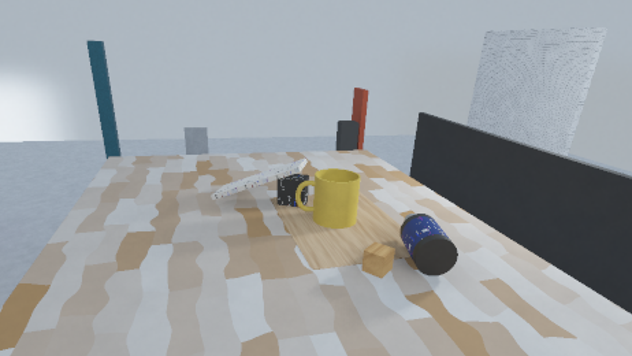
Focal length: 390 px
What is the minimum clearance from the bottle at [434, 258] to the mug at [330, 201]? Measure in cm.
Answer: 9.6
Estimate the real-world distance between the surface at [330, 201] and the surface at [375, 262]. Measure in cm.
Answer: 18.0
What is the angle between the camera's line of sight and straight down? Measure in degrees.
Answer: 72
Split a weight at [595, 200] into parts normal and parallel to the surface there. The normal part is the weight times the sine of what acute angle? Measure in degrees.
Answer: 0
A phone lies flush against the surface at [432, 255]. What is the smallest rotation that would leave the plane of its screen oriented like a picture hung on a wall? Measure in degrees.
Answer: 0
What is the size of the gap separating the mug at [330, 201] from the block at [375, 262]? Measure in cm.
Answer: 12.9
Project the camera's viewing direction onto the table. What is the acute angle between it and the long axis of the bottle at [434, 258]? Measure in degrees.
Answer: 4
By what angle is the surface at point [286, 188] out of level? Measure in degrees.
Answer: 90
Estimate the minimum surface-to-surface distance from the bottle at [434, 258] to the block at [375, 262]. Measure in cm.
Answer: 2.7
